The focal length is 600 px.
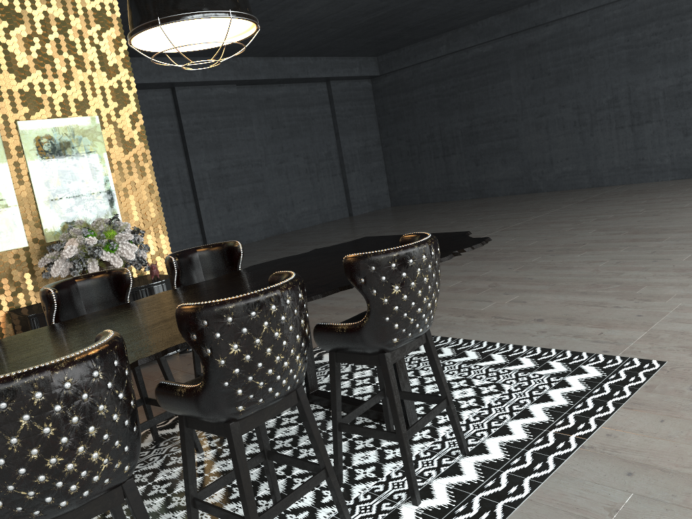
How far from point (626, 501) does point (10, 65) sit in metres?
5.53

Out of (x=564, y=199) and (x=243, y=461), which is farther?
(x=564, y=199)

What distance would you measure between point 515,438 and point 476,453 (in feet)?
0.75

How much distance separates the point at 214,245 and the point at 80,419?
245 centimetres

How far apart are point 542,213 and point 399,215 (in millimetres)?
4729

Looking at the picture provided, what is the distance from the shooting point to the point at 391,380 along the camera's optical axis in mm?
2501

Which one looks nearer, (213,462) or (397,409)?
(397,409)

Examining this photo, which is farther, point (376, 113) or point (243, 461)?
point (376, 113)

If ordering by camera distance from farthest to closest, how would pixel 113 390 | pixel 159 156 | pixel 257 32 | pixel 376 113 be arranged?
1. pixel 376 113
2. pixel 159 156
3. pixel 257 32
4. pixel 113 390

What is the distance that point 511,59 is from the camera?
47.3 ft

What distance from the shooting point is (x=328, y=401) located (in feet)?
12.1

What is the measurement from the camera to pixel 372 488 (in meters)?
2.70

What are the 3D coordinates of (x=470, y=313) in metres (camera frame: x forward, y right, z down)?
(5.26, 1.09, 0.52)

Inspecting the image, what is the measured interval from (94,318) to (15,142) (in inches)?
119

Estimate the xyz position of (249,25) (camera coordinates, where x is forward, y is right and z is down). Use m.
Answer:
(2.97, -0.48, -1.13)

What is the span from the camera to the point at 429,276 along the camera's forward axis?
2476 mm

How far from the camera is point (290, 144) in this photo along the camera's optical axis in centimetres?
1582

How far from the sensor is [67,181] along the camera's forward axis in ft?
17.9

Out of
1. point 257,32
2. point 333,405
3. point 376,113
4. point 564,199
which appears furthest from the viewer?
point 376,113

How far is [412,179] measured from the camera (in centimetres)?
1740

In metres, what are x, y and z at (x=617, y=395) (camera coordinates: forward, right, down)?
(3.20, 1.45, 0.76)

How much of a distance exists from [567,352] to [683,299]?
4.47 feet

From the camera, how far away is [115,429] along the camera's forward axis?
1.62 m
